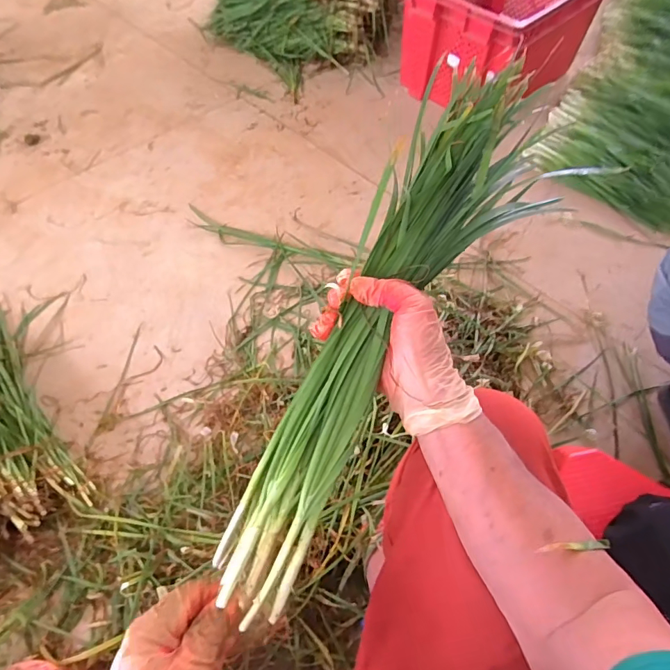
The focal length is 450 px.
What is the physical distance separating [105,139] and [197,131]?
0.26m

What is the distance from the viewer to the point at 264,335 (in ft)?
3.19

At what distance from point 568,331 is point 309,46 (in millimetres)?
1274

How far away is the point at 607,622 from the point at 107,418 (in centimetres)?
85.4

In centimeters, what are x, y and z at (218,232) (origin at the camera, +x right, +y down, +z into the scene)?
(-28.7, -25.3, 113.6)

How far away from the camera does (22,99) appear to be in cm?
140.3

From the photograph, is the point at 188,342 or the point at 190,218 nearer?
the point at 188,342

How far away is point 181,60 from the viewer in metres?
1.59

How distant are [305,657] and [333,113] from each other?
1408 millimetres

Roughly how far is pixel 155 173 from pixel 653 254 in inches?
51.99

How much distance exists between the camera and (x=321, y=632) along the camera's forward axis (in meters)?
0.67

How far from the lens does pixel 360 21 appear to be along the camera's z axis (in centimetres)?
148.0

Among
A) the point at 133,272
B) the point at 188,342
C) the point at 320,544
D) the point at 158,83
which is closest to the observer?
the point at 320,544

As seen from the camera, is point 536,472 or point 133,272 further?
point 133,272

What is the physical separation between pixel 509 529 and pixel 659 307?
2.221 feet

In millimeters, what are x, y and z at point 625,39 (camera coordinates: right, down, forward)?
(1133, -1151, 1735)

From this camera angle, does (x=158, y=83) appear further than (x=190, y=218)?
Yes

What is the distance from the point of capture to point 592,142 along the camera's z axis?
1.31 meters

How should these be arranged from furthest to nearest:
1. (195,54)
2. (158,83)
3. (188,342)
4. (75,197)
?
(195,54) > (158,83) > (75,197) > (188,342)

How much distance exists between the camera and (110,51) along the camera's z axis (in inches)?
62.05

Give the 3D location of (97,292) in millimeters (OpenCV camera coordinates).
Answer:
(-530, -94, 1033)

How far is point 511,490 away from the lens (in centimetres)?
32.2

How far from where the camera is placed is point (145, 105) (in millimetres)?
1418
